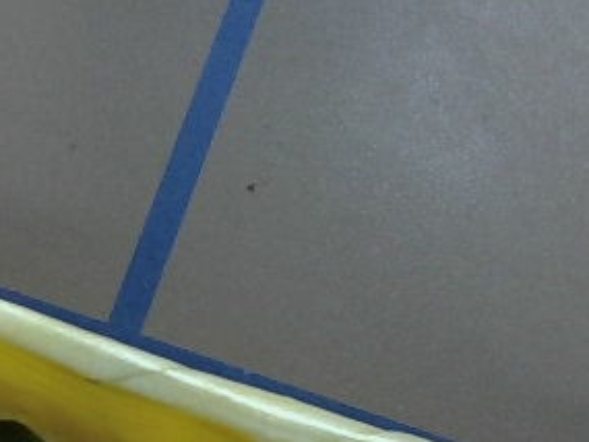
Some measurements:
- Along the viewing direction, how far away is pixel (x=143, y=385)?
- 19.3 cm
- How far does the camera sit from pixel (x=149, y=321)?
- 27.0 cm
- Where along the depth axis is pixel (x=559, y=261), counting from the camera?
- 28.7 cm
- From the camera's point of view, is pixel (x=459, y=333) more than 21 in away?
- no
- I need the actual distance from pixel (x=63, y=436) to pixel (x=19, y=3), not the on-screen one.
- 13.7 cm
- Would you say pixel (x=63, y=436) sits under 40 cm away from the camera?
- yes
